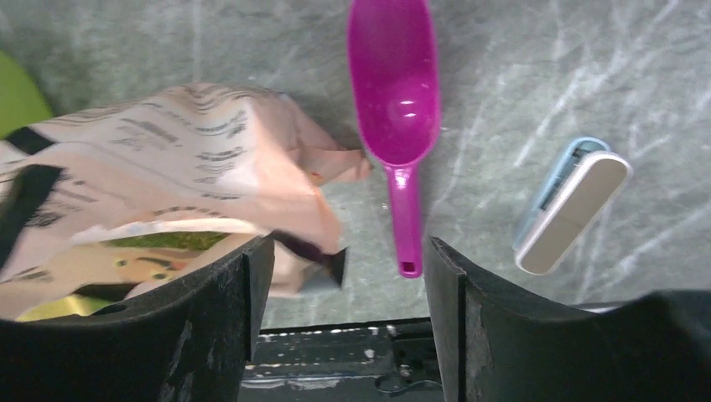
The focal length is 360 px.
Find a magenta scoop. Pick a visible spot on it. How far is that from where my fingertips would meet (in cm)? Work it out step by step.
Where the fingertips would meet: pixel (348, 245), depth ≈ 14.9 cm
Magenta scoop: pixel (391, 29), depth ≈ 22.3 cm
Forward = object depth − fingertip depth = 22.3 − 14.9 = 7.4 cm
Right of the fingertips ≈ 2.4 cm
Down from the fingertips ≈ -12.3 cm
Straight-line distance = √(forward² + right² + down²) = √(7.4² + 2.4² + (-12.3)²) = 14.6 cm
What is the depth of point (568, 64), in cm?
25.9
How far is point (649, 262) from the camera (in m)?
0.303
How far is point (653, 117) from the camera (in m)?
0.263
